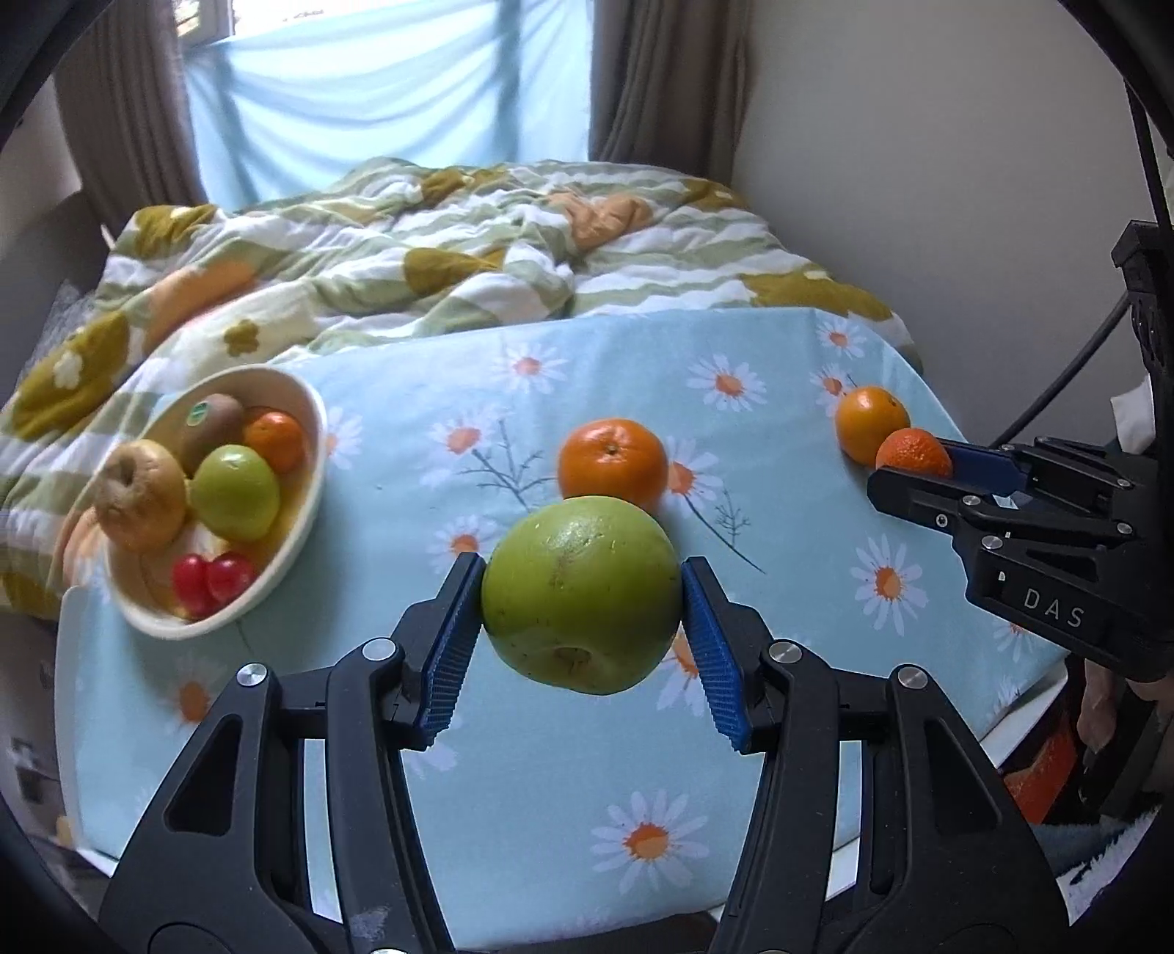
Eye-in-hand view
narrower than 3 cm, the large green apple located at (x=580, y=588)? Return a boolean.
false

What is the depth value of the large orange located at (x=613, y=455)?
about 22.0 cm

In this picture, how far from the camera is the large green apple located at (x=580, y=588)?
about 9.3 cm

